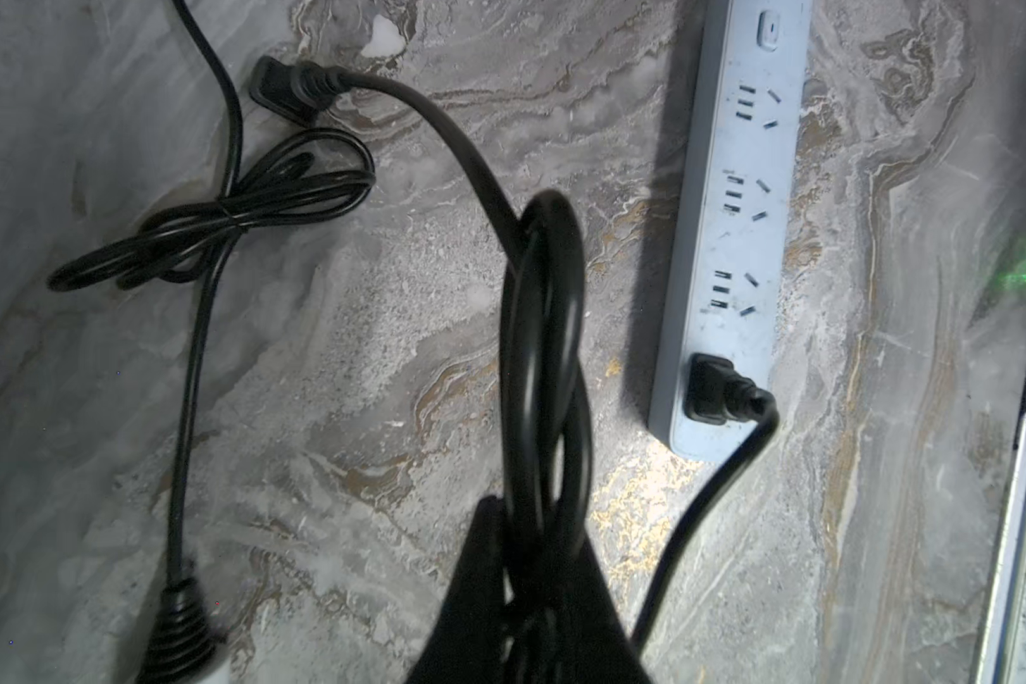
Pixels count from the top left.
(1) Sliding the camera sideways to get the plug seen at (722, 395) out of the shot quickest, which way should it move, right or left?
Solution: left
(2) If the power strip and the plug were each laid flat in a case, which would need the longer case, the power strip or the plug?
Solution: the power strip
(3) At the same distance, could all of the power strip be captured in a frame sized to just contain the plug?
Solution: no
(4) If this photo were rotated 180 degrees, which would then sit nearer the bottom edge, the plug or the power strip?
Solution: the power strip
